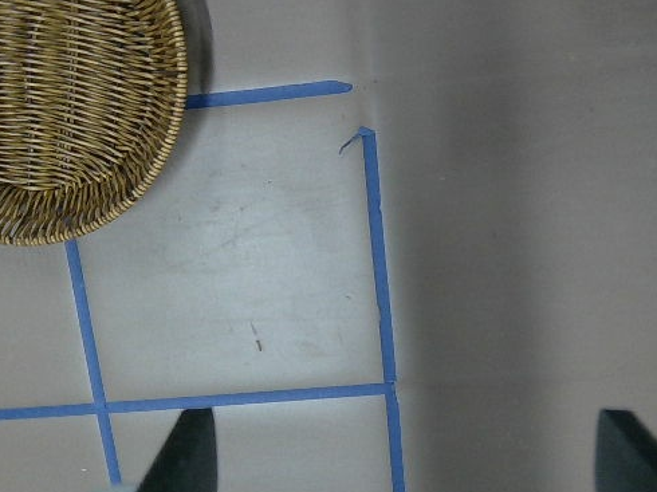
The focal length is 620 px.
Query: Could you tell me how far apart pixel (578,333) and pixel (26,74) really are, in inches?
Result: 17.7
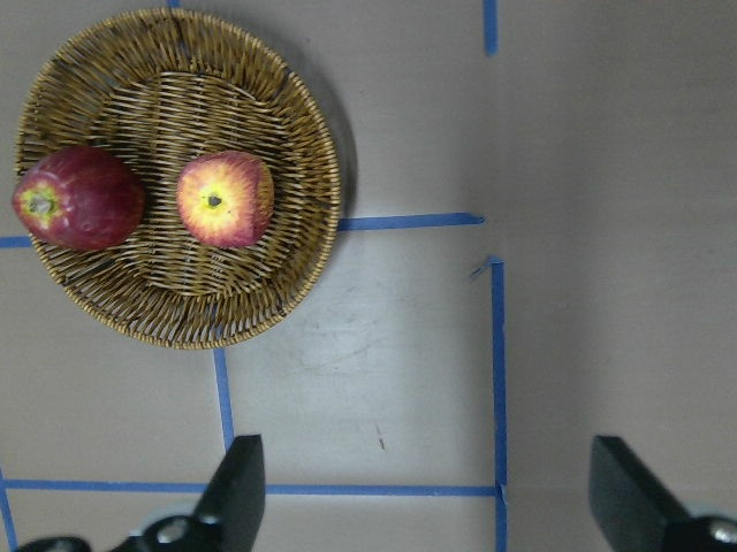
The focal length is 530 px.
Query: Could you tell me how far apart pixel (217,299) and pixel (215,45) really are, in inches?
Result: 7.6
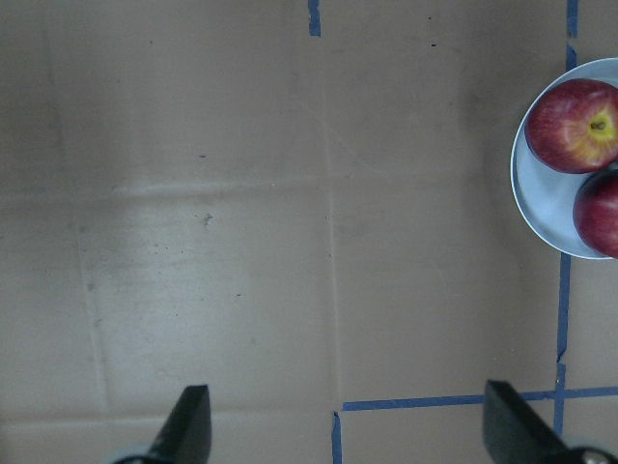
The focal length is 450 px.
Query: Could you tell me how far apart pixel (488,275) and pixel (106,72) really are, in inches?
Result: 16.4
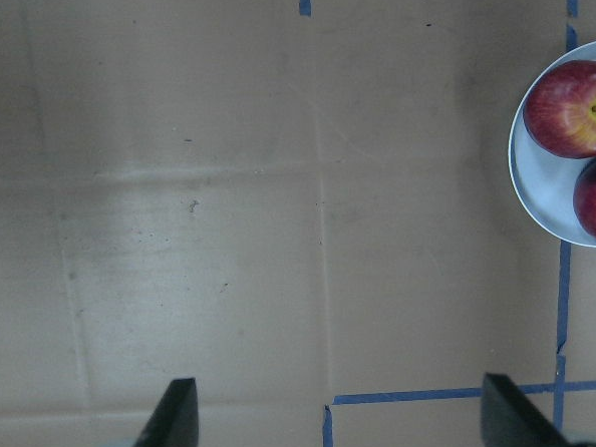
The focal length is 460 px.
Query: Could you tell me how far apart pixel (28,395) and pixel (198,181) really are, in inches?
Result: 11.2
